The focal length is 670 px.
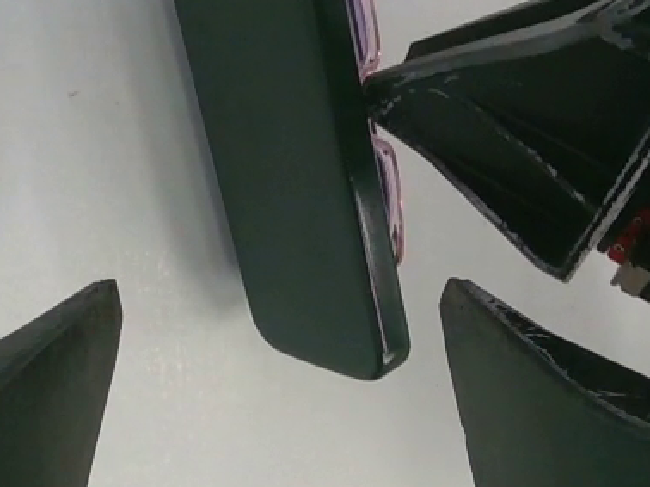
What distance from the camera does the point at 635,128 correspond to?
15.6cm

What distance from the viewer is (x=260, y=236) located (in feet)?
0.794

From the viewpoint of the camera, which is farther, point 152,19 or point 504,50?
point 152,19

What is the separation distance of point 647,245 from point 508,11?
0.081 m

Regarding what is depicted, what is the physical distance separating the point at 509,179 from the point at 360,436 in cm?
19.4

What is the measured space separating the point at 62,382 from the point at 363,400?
241 mm

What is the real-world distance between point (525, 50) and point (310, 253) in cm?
9.6

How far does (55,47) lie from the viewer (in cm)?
22.1

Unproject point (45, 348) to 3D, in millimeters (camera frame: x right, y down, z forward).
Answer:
(-43, 16, 102)

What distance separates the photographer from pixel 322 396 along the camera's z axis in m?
0.320

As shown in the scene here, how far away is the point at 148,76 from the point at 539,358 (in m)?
0.190

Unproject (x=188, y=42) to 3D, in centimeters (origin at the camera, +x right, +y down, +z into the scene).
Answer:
(-4.8, -7.1, 23.1)

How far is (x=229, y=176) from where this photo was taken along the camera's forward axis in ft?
0.799

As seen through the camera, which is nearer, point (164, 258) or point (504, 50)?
point (504, 50)

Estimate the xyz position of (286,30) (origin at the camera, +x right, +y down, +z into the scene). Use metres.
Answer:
(-0.011, -0.063, 0.195)

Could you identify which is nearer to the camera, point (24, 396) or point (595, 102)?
point (24, 396)

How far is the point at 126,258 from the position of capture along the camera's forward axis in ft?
0.817

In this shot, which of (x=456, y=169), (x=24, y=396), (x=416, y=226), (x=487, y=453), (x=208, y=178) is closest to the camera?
(x=24, y=396)

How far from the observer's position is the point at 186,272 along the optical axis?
0.871 feet

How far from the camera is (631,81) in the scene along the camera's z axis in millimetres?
151

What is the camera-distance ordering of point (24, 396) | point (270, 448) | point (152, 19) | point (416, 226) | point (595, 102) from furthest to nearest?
point (416, 226), point (270, 448), point (152, 19), point (595, 102), point (24, 396)

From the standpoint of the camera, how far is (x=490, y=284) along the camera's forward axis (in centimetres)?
38.5

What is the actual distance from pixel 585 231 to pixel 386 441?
0.210 metres
